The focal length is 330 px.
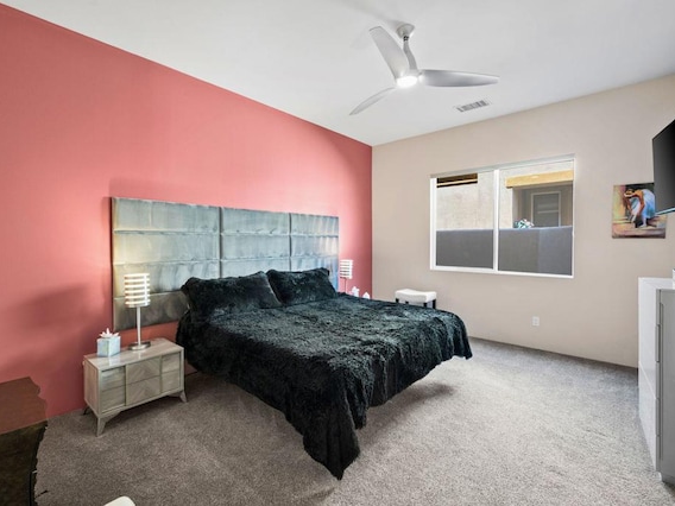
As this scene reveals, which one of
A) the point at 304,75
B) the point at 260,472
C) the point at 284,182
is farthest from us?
the point at 284,182

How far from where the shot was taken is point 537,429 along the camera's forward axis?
8.11ft

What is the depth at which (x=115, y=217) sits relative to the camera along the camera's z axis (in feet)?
9.19

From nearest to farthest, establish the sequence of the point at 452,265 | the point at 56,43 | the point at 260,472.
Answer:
the point at 260,472 → the point at 56,43 → the point at 452,265

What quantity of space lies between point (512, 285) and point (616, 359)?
1260 millimetres

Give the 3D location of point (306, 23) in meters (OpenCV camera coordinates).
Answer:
(-0.24, -1.73, 2.51)

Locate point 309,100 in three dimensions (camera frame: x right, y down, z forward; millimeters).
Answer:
(-331, -1783, 3884)

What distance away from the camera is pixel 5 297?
91.6 inches

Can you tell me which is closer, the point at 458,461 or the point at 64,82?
the point at 458,461

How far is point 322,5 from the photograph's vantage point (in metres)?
2.32

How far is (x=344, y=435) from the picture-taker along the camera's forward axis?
6.07 ft

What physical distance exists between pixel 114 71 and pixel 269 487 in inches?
134

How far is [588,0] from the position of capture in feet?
7.60

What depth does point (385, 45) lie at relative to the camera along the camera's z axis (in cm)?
233

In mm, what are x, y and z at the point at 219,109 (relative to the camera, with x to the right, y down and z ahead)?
(-1285, -1551, 3581)

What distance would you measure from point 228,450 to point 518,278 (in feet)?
12.7

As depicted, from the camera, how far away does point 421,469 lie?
2.03m

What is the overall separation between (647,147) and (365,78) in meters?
2.93

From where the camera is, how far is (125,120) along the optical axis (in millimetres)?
2909

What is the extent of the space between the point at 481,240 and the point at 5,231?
512cm

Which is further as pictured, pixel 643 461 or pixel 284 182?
pixel 284 182

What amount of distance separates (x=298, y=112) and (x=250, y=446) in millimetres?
3715

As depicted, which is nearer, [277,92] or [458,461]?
[458,461]
